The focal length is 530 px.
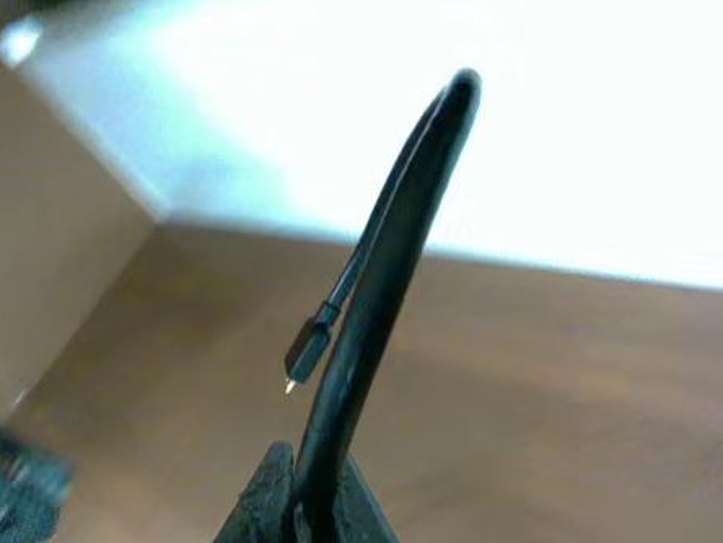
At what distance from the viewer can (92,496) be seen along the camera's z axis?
65.7cm

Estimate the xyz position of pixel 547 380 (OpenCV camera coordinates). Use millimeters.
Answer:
(181, 107, 533)

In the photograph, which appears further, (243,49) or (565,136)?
(243,49)

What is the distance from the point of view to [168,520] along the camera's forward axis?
1.938ft

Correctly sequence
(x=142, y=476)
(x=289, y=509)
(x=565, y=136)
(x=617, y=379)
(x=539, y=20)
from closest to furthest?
(x=289, y=509)
(x=539, y=20)
(x=565, y=136)
(x=617, y=379)
(x=142, y=476)

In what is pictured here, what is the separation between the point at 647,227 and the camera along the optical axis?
1.668 ft

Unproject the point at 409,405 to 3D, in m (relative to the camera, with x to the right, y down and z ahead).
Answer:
(0.050, 0.143, 0.571)

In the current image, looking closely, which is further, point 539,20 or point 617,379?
point 617,379

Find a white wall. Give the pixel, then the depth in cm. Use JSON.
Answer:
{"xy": [578, 134], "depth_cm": 45.9}

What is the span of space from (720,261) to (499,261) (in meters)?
0.214

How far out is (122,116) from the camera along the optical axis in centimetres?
77.1

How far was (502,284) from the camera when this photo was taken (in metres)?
0.624

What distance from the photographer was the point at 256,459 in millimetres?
599

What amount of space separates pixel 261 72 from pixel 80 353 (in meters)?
0.596

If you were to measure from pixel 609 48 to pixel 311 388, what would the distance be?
45.1 centimetres

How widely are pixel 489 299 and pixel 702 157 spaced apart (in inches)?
9.95

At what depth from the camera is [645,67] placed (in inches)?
15.35

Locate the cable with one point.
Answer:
[391,248]

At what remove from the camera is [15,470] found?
27.4 cm
